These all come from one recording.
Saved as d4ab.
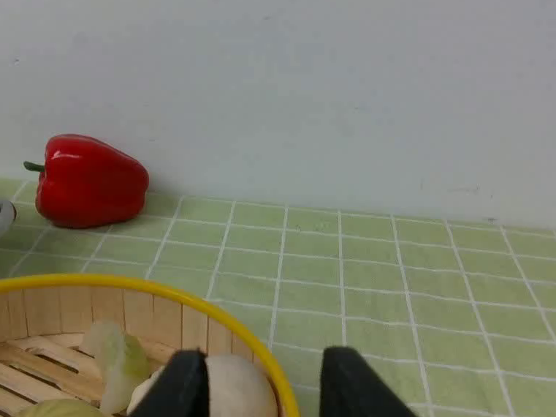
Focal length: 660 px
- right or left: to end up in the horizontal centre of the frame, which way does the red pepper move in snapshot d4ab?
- right
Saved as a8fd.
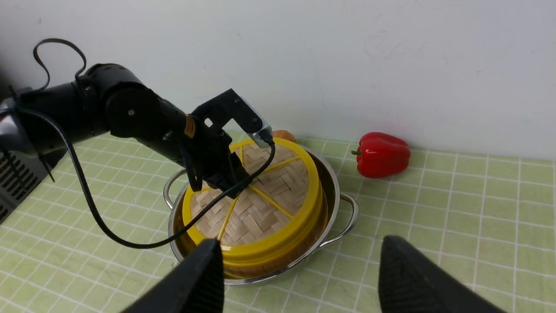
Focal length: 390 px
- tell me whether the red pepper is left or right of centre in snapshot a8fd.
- right
